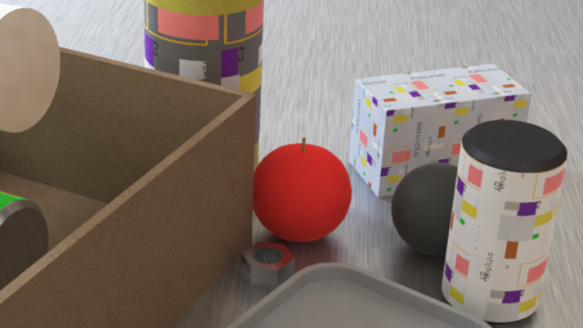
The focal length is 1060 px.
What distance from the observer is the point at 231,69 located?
766mm

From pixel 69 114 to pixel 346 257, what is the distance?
0.228 meters

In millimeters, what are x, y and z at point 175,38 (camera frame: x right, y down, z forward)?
(-82, -89, 752)

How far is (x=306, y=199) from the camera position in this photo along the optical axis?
2.416ft

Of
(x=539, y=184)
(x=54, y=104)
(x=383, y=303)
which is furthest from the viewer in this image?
(x=54, y=104)

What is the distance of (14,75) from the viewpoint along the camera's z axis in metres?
0.655

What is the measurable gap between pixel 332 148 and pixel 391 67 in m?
0.189

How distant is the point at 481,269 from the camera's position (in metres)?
0.679

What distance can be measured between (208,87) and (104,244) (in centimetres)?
17.9

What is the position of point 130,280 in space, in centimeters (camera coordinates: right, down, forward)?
(-9.3, 6.7, 61.3)

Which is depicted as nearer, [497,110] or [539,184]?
[539,184]

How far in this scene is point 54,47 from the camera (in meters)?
0.686

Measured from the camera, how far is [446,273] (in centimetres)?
70.9

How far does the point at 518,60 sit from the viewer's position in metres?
1.094

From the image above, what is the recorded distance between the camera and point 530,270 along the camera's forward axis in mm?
679

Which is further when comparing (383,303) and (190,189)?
(383,303)

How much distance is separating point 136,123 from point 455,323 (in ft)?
0.867
